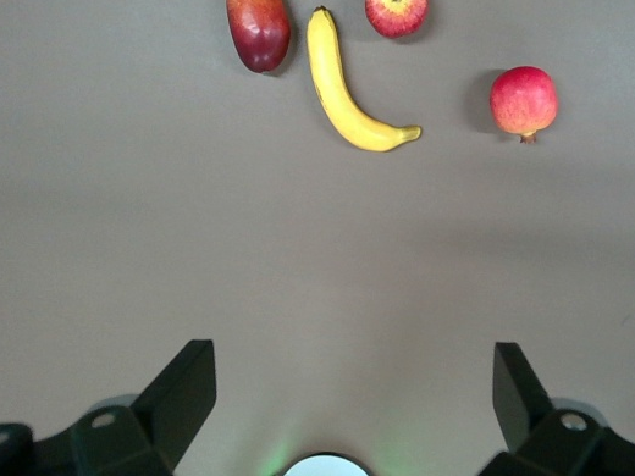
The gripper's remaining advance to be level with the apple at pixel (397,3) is 0.37 m.
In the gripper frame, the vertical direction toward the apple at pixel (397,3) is up.
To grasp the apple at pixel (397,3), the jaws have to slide right.
